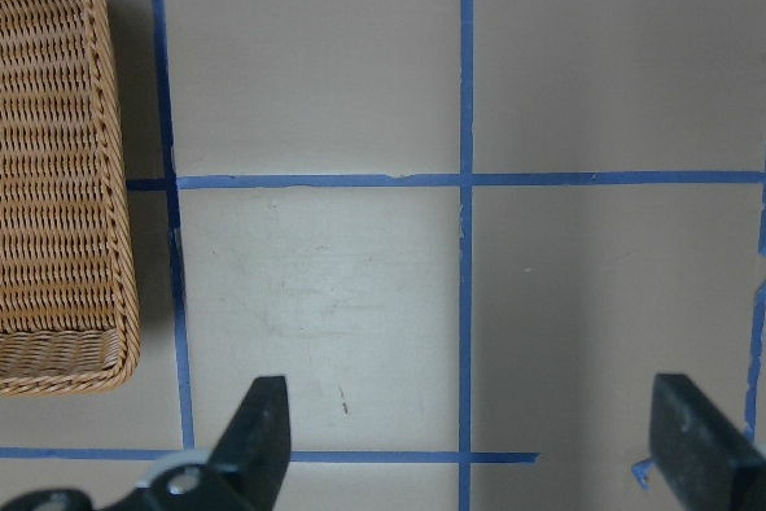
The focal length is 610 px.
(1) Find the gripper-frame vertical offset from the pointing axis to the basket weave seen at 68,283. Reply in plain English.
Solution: For the arm to point straight at the basket weave seen at 68,283, its up/down shift in gripper coordinates is 6.1 centimetres down.
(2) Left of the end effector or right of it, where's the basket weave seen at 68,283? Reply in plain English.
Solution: Aligning the TCP with the basket weave seen at 68,283 requires a shift to the left.
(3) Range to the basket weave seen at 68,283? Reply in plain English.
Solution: Along the camera's viewing axis, the basket weave seen at 68,283 is 48.2 centimetres out.
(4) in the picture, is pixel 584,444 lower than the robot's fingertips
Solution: Yes.
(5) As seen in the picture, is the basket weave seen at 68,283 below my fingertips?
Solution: No.
